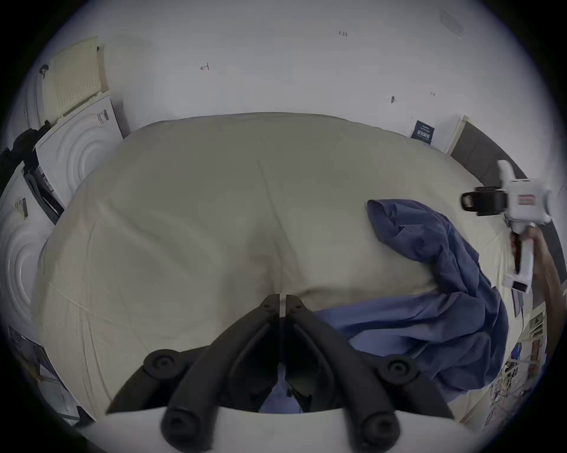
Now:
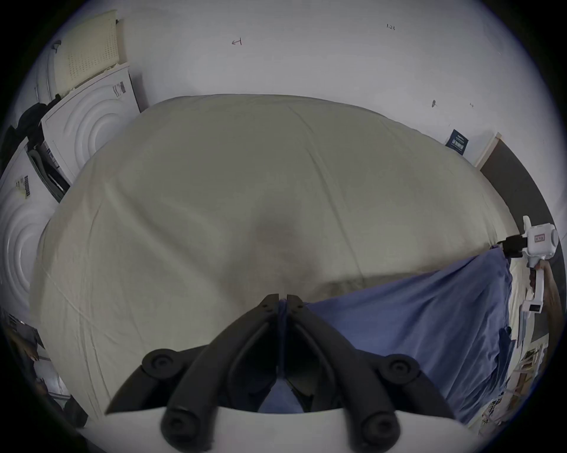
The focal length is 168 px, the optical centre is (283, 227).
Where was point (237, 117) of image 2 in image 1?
[206, 138]
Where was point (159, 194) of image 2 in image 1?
[144, 206]
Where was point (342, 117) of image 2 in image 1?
[299, 127]
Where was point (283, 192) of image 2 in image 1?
[234, 194]
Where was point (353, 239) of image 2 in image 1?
[287, 223]
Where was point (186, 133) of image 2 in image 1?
[164, 156]
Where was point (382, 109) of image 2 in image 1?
[343, 113]
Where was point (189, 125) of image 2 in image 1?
[166, 149]
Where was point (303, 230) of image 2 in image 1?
[246, 220]
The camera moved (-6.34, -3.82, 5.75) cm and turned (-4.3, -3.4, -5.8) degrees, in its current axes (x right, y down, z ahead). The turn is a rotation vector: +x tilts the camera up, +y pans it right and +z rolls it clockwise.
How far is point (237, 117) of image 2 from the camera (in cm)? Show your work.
Match in image 1: (206, 138)
Lens distortion: too large to triangulate
Depth ≈ 38.5 cm
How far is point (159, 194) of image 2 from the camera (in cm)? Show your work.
Match in image 1: (144, 206)
Lens distortion: too large to triangulate
Depth ≈ 21.5 cm
